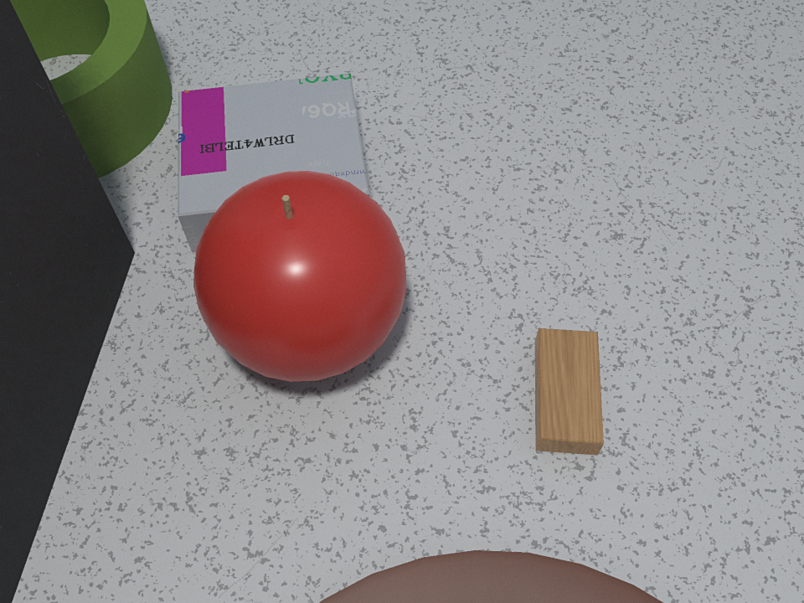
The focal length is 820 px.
Prompt: Less than 52cm between the lens and the point at [330, 467]? Answer yes or no.
Response: yes

Prompt: Which is further off, the box at [262, 140] or the block at [568, 392]?
Response: the box

Prompt: At what distance from the camera does the point at [571, 483] appear in cm?
Response: ~31cm

Prompt: How far off is the point at [95, 224] from whoever took this picture in cm?
Response: ~32cm

Prompt: How far is the point at [225, 304] from where the picture was taken in cm?
Response: ~28cm

Prompt: what depth is the point at [598, 425] at
(Unit: cm)
Response: ~31cm

Prompt: Depth estimate for the point at [322, 184], please. (Unit: cm)
Response: ~30cm

